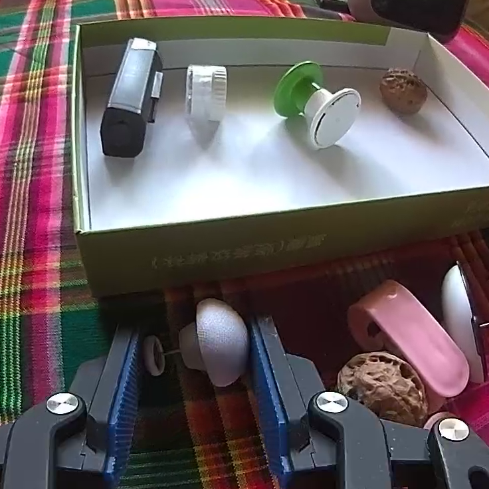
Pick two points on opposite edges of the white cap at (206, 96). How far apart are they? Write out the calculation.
Actual size ~ 2.7 cm
Endpoints: (206, 65), (206, 121)
Size in the image = 121 - 65 = 56 px
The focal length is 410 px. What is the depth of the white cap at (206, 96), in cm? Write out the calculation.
Depth = focal length * actual size / size in the image = 410 * 2.7 / 56 = 19.8 cm
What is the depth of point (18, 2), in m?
0.31
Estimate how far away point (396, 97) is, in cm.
21.7
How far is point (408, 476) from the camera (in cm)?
6.0
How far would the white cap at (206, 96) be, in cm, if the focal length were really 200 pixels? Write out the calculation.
Depth = focal length * actual size / size in the image = 200 * 2.7 / 56 = 9.6 cm
